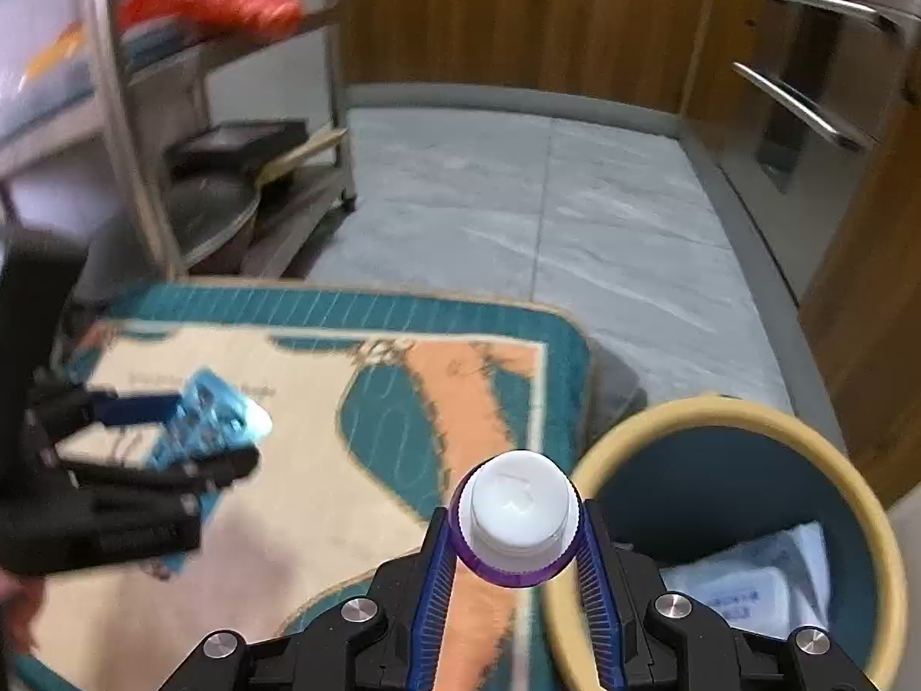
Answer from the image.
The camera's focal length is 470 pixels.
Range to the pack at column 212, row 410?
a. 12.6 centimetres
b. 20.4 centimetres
b. 20.4 centimetres
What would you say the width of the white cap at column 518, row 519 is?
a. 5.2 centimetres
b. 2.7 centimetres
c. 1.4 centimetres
b. 2.7 centimetres
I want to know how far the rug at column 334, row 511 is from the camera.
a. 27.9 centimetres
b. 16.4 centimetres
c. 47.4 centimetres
a. 27.9 centimetres
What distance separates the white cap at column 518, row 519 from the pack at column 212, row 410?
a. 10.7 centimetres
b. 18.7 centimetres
b. 18.7 centimetres
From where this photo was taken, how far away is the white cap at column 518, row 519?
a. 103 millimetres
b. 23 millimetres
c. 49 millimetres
a. 103 millimetres
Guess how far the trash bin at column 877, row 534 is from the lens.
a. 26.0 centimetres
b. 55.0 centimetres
a. 26.0 centimetres
